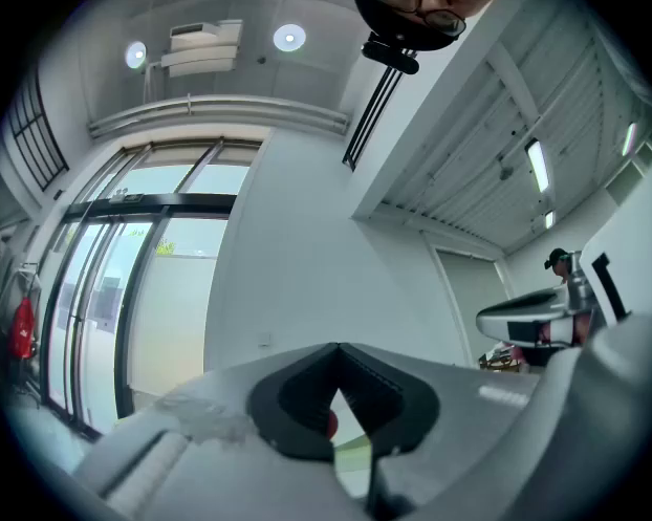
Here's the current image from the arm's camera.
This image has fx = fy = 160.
Where along the depth axis is the point at (x=304, y=173), counting from the camera (m)? Round it. Answer: about 1.9 m
farther from camera: the point at (x=412, y=222) or the point at (x=274, y=263)? Answer: the point at (x=412, y=222)
Depth estimate for the point at (x=232, y=243), please. Measure in m. Round it. Answer: about 1.1 m
What's the straight distance from the point at (x=300, y=213) over to the point at (x=361, y=164) (m)? Round it. Answer: about 0.8 m
The point at (x=300, y=213) — depth (m)? Round it. Answer: about 1.5 m
How distant is the point at (x=274, y=263) from the point at (x=232, y=243) (m)? Round it. Answer: about 0.4 m
